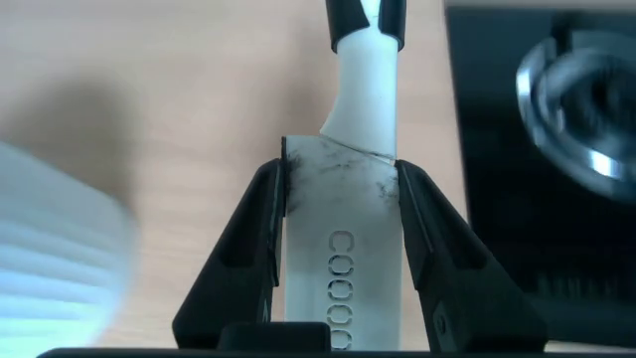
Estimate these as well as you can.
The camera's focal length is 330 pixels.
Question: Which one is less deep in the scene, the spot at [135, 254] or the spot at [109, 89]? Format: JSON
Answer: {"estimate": "spot at [135, 254]"}

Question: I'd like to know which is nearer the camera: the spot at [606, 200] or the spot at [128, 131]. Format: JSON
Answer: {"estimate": "spot at [606, 200]"}

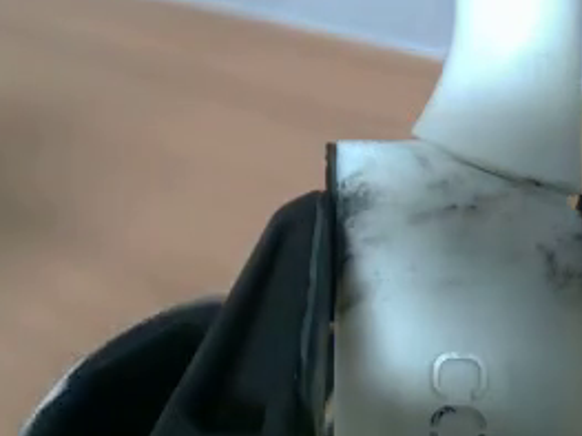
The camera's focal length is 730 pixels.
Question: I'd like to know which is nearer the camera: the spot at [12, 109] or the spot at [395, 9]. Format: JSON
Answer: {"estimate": "spot at [395, 9]"}

